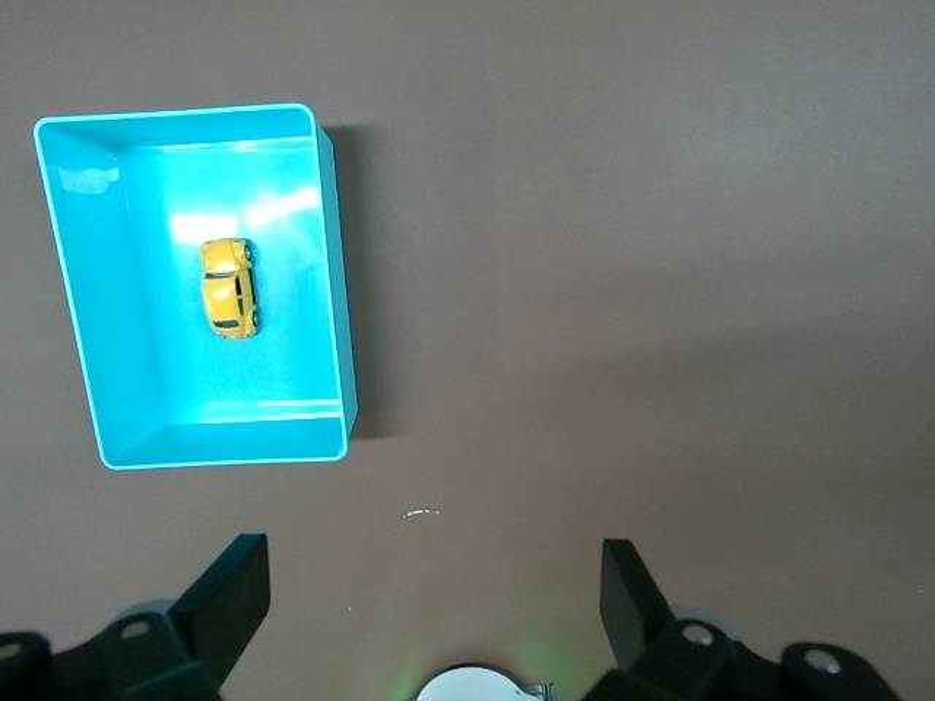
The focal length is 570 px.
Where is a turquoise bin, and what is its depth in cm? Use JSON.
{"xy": [143, 186], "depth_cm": 58.2}
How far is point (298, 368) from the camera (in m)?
0.626
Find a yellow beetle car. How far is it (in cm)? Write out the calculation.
Location: (228, 291)
Opposite edges: (223, 238), (234, 337)
Span in the image = √((234 − 223)² + (337 − 238)²) = 100 px
Actual span ≈ 10.1 cm
Depth = focal length × actual span / span in the image = 570 × 10.1 / 100 = 57.6 cm
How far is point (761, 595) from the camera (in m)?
0.690
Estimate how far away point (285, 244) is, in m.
0.596
